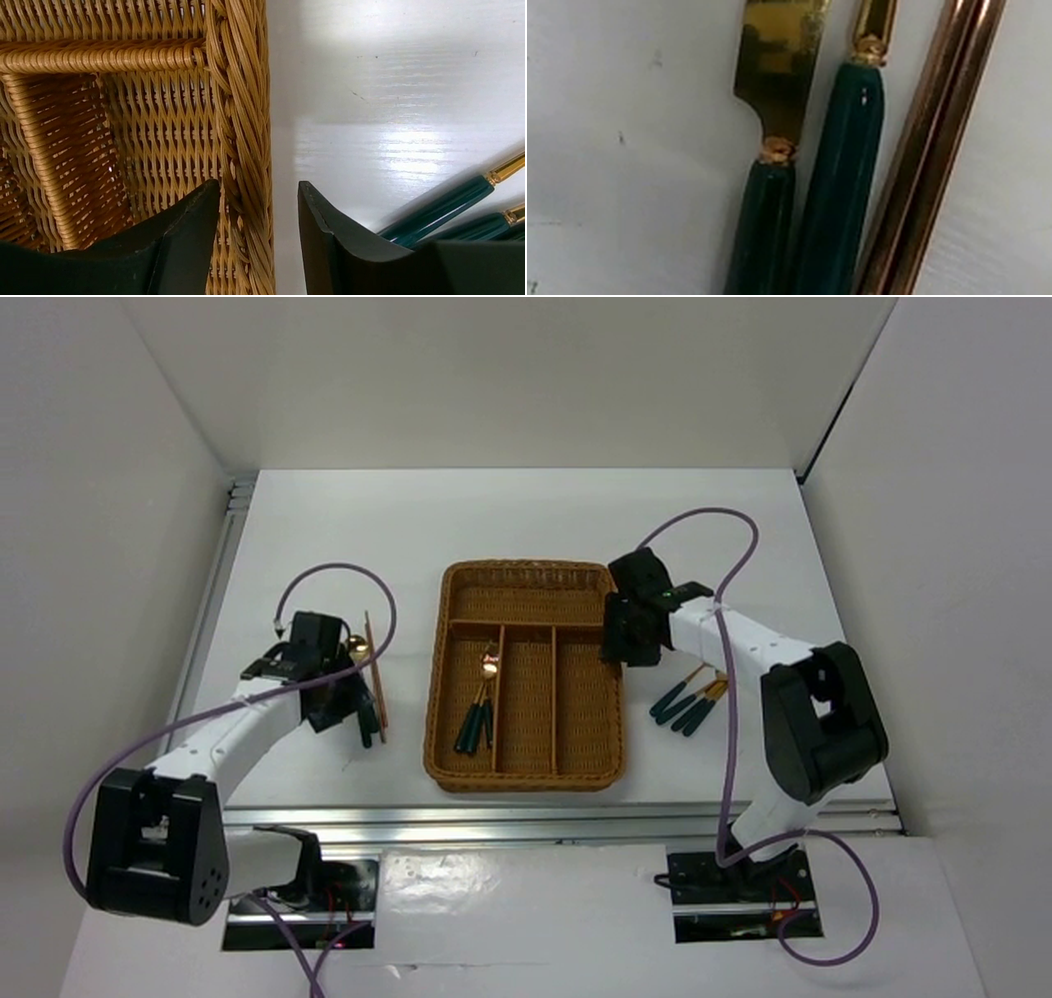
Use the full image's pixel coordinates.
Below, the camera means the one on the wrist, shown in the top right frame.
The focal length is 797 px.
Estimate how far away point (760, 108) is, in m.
0.162
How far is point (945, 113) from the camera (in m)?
0.168
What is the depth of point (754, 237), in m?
0.170
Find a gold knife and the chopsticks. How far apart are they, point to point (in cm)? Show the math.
Gold knife: pixel (758, 282), depth ≈ 17.2 cm
Chopsticks: pixel (953, 99), depth ≈ 16.7 cm
Difference across the image ≈ 5.6 cm
Depth difference = 17.2 - 16.7 = 0.5 cm
Distance = √(difference across the image² + depth difference²) = √(5.6² + 0.5²) = 5.6 cm
